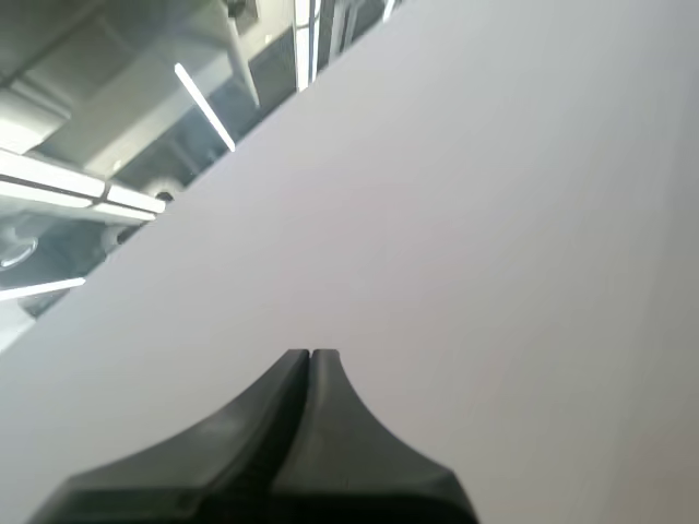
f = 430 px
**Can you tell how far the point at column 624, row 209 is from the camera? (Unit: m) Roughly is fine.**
0.44 m

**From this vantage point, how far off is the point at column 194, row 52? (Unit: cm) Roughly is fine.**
237 cm

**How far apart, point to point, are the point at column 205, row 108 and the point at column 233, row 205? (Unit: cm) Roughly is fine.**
268 cm

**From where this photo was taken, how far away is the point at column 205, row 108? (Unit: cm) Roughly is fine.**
286 cm

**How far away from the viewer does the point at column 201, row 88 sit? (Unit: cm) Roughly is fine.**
266 cm

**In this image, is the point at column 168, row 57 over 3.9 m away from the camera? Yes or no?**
no

